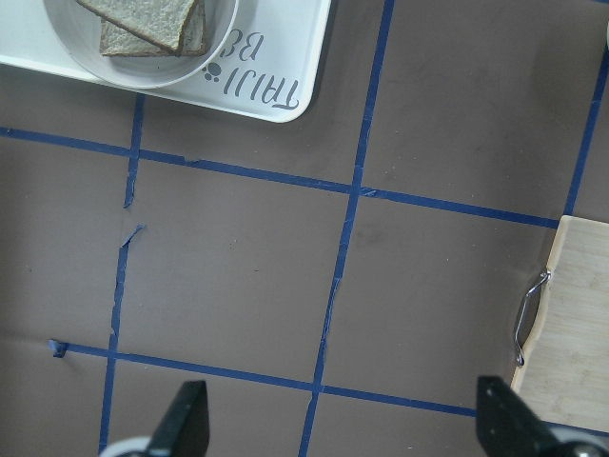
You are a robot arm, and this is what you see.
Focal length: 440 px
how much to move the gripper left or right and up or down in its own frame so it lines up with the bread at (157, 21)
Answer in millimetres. The gripper should go 156 millimetres left and 232 millimetres up.
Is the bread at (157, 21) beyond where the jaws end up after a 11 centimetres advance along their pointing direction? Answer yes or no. yes
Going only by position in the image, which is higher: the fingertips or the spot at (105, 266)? The spot at (105, 266) is higher in the image.
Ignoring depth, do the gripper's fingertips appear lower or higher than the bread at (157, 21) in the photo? The gripper's fingertips are lower in the photo.
